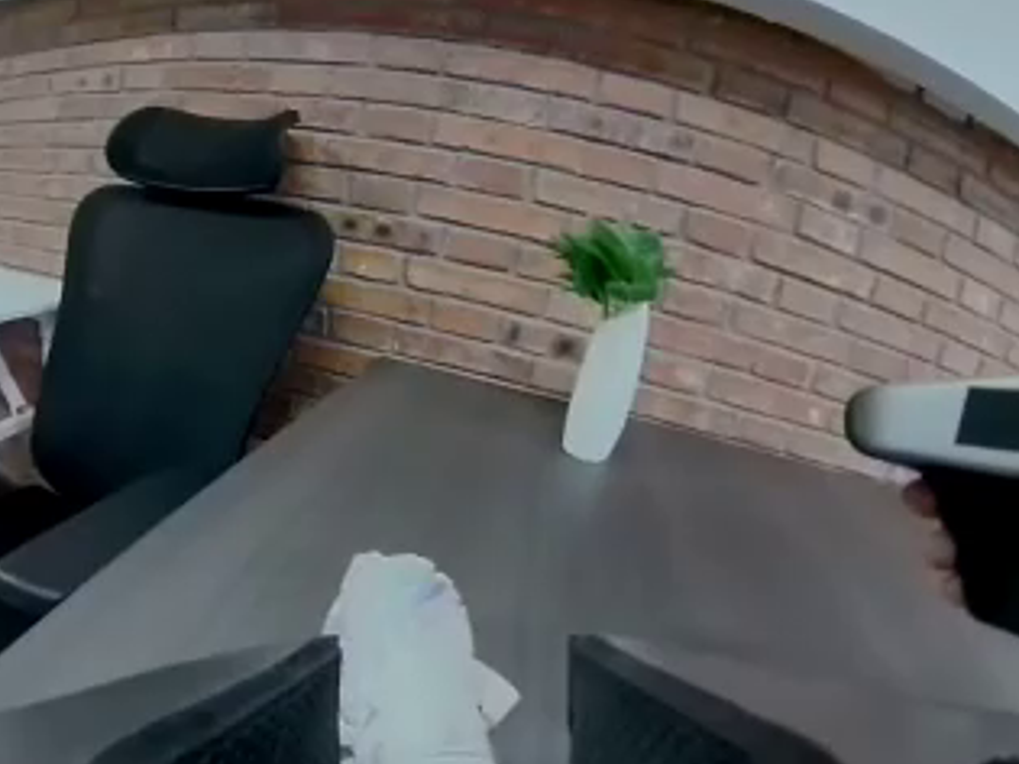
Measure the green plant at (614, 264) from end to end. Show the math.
True size ≈ 9.7 cm
Edges: (600, 222), (628, 305)
Size in pixels = √((628 − 600)² + (305 − 222)²) = 88 px
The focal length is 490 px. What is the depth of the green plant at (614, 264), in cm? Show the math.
Distance = focal length × true size ÷ size in pixels = 490 × 9.7 ÷ 88 = 54.0 cm
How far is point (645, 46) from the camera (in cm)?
62.9
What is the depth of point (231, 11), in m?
0.70
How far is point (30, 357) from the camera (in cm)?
84.4
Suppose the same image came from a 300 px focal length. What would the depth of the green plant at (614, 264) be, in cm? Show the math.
Distance = focal length × true size ÷ size in pixels = 300 × 9.7 ÷ 88 = 33.1 cm
